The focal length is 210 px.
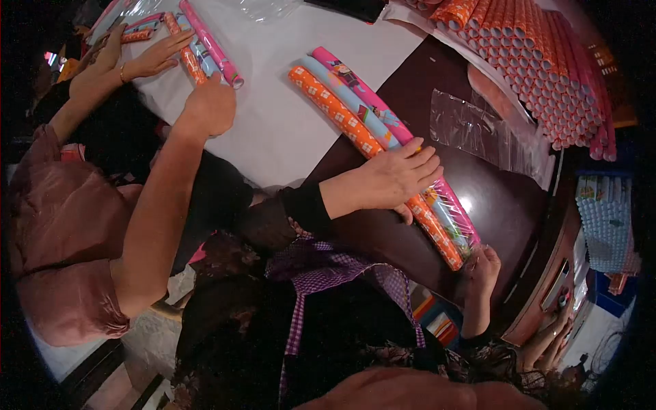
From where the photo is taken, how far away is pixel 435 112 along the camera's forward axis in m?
0.33

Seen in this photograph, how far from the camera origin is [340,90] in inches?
11.87

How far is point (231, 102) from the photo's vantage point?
28.7 centimetres

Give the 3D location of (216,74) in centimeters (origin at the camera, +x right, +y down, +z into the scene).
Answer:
(-19.0, -22.3, 26.9)

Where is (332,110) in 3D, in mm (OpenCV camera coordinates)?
(8, -149, 305)

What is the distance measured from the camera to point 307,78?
11.62 inches

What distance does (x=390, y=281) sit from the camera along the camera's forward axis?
31.5 centimetres

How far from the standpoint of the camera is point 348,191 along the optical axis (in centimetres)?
29.0

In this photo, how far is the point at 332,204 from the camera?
0.29 metres

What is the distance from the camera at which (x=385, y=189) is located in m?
0.29

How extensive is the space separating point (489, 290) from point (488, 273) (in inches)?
1.38

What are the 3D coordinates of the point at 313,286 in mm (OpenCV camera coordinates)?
(-20, 111, 273)

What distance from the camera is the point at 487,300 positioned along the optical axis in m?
0.28
